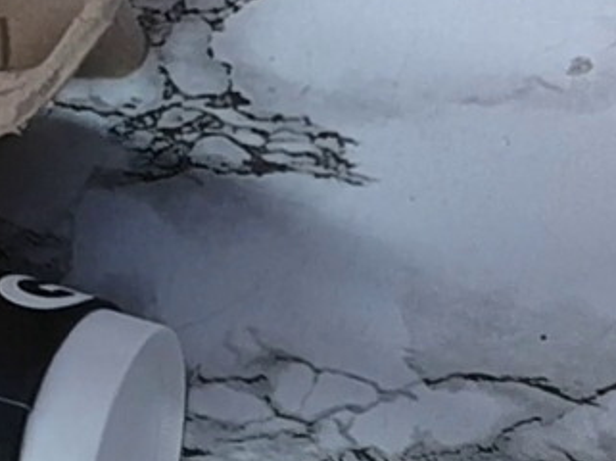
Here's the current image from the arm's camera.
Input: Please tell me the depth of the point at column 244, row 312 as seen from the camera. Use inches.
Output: The z-distance from the camera to the point at column 244, row 312 is 6.0 inches.
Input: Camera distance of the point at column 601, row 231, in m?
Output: Along the camera's viewing axis, the point at column 601, row 231 is 0.132 metres out.
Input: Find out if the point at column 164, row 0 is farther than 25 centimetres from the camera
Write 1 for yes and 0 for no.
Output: 0
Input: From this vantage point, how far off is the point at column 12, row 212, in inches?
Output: The camera is separated from the point at column 12, row 212 by 6.9 inches.
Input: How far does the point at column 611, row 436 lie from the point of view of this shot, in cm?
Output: From the viewpoint of this photo, the point at column 611, row 436 is 12.6 centimetres away.
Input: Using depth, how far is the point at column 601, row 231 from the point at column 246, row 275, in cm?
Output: The real-world distance between the point at column 601, row 231 and the point at column 246, row 275 is approximately 8.0 centimetres.
